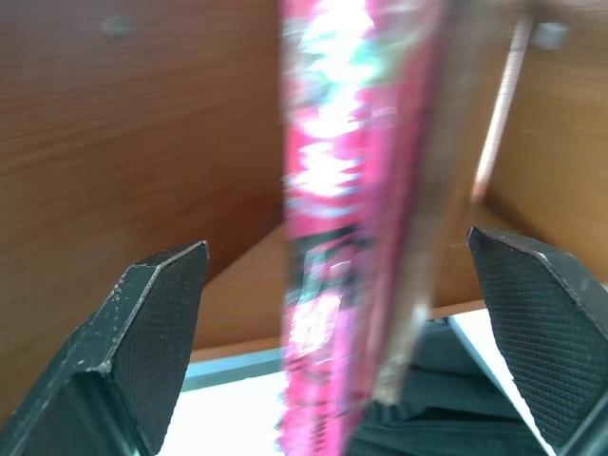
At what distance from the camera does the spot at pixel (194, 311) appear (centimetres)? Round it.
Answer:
9 cm.
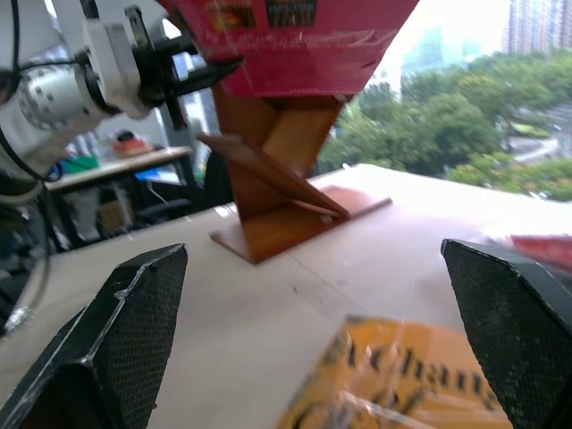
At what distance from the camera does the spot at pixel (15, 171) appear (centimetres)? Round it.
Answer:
36 cm.
